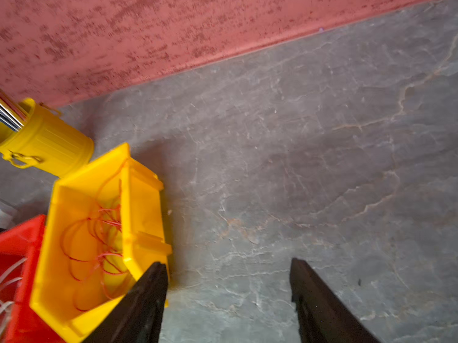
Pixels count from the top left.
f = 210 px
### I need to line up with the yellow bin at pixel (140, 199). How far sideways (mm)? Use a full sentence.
With respect to the gripper tips, the lateral displacement of the yellow bin at pixel (140, 199) is 105 mm left.

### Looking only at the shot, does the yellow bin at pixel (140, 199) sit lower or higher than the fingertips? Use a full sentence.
The yellow bin at pixel (140, 199) is higher in the shot.

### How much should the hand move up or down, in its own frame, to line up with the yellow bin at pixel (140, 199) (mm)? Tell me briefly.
Go 67 mm down.

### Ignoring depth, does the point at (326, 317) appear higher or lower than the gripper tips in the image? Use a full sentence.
In the image, the point at (326, 317) appears lower than the gripper tips.

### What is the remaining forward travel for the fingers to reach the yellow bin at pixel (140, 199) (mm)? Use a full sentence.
The axial distance from the jaws to the yellow bin at pixel (140, 199) is 137 mm.

